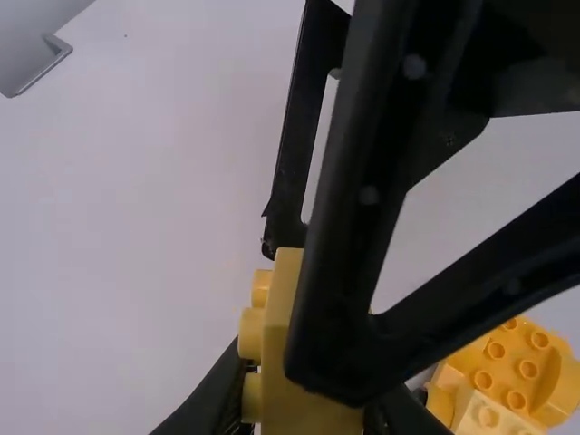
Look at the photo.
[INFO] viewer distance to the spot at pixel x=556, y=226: 49 millimetres
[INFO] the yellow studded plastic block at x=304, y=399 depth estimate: 61 millimetres
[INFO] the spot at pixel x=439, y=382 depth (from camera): 172 millimetres
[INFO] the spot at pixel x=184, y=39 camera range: 295 millimetres
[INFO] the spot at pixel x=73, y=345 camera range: 206 millimetres
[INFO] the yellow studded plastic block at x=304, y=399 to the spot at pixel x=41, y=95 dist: 329 millimetres
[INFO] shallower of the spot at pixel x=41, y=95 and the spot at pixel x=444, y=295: the spot at pixel x=444, y=295
